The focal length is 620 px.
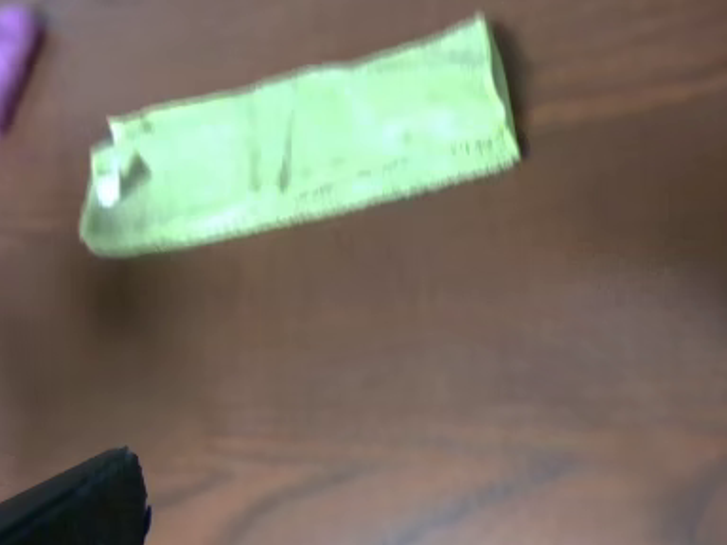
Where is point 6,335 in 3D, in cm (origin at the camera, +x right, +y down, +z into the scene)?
(-25.8, 4.7, 48.1)

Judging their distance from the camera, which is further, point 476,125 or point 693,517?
point 476,125

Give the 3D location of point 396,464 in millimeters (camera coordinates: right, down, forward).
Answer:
(18, 99, 316)

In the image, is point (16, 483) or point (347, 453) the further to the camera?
point (16, 483)

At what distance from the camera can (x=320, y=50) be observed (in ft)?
1.46

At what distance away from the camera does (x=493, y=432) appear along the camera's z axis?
0.982 feet

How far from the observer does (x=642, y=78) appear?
328mm

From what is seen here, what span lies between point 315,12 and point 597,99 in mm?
228

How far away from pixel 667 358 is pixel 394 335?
14.2 cm

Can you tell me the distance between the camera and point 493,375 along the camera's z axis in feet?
1.01

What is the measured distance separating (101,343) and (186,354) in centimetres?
7.4

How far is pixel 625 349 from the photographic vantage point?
28.4 centimetres

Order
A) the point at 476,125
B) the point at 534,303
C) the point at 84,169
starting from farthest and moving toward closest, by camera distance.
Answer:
the point at 84,169 > the point at 476,125 > the point at 534,303

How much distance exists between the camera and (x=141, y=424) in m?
0.40

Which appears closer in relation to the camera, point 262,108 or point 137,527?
point 137,527

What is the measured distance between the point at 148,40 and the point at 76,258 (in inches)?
7.64

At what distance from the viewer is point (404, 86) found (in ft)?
1.17

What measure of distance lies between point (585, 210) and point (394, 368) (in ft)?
0.44

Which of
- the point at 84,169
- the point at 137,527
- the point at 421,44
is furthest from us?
the point at 84,169

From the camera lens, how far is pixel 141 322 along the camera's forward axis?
42.8cm

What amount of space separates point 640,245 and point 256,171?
23.9cm

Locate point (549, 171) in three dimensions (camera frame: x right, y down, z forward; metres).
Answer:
(0.105, -0.057, 0.334)

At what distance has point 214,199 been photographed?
41.2 cm
